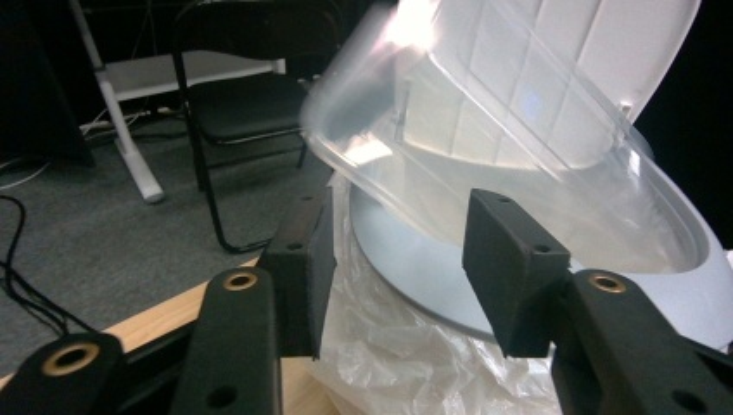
Could you work out the distance between the surface at [642, 151] and the surface at [465, 172] in centimetres? Number only.
Answer: 11.4
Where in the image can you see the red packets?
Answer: Not in this picture.
Give a pixel on the black folding chair, and its distance along the optical axis in centimetres.
Answer: [241, 95], 119.1 centimetres
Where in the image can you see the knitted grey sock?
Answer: Not in view.
Where in the image do you see a white stand leg, and how far from the camera (in centimetres)?
Answer: [130, 147], 152.8 centimetres
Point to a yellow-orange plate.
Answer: Yellow-orange plate not visible.
distance from camera to the surface at [45, 286] in centimetres? Number only.
Answer: 109.8
